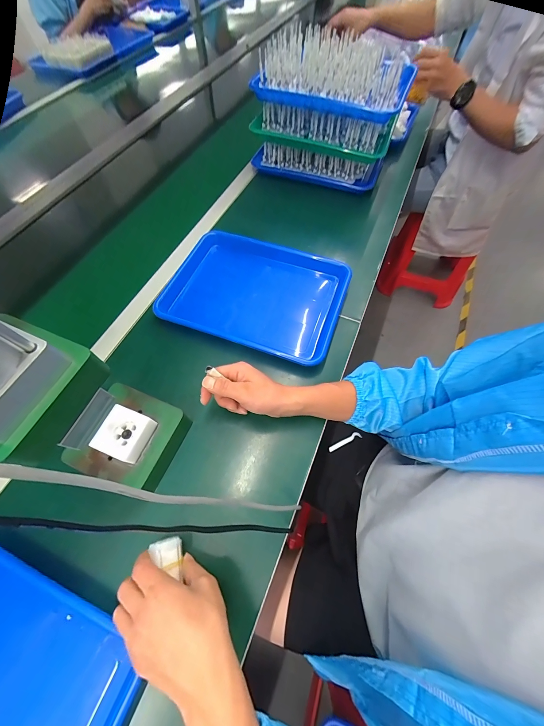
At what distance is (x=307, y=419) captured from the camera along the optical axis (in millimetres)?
425

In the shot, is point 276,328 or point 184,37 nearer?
point 276,328

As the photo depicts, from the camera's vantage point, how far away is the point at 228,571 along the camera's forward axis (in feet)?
1.153

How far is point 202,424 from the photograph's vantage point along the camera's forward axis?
437mm

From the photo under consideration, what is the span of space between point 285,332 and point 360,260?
0.623 meters

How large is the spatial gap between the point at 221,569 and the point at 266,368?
30.7 cm

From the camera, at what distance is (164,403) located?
406 mm

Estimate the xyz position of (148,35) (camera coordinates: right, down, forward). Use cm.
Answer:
(-64.3, -170.6, 142.5)

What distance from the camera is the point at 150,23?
1.426m

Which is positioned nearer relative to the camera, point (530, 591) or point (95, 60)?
point (530, 591)

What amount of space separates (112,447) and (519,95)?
1.310 meters

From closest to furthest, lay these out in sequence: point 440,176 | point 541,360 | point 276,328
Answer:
point 541,360, point 276,328, point 440,176

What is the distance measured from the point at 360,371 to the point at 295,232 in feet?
2.290

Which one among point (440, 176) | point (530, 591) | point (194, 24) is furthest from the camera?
point (194, 24)

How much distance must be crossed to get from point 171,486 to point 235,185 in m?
0.827

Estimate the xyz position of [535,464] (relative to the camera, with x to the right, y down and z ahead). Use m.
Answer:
(0.192, 0.074, 0.199)

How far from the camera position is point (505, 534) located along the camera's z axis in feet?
0.689

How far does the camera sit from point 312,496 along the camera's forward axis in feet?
2.046

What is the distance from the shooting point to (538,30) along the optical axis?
0.667 m

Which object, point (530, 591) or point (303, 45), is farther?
point (303, 45)

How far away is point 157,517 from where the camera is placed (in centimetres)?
36.7

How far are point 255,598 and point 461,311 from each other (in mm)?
1614

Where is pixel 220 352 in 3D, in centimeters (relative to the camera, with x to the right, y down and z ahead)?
(-9.7, -2.0, 51.7)
